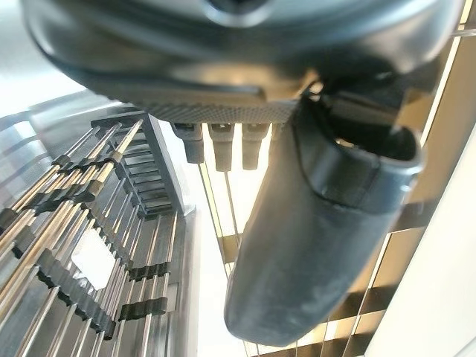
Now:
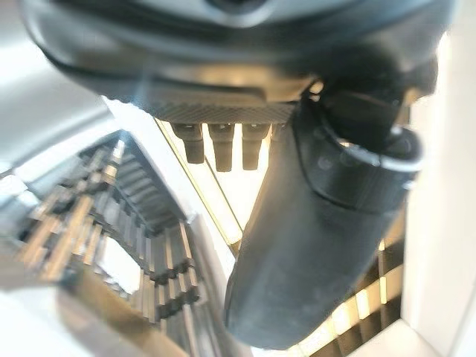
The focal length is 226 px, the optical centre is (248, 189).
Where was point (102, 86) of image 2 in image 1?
on the gripper
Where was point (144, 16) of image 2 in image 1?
on the gripper
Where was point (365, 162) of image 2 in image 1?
on the gripper
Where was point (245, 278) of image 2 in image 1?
on the gripper
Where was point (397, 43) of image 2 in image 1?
on the gripper
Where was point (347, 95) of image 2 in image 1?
on the gripper
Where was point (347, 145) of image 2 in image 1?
on the gripper
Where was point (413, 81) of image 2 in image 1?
on the gripper
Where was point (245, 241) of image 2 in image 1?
on the gripper
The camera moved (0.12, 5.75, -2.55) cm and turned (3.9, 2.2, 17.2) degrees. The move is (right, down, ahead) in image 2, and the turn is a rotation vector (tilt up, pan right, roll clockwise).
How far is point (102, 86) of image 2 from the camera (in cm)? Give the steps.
Match in image 1: it moves with the camera, so can't triangulate
Depth by eye ~ 5.5 cm
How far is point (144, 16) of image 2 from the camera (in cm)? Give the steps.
Match in image 1: it moves with the camera, so can't triangulate
Depth by eye ~ 4.1 cm
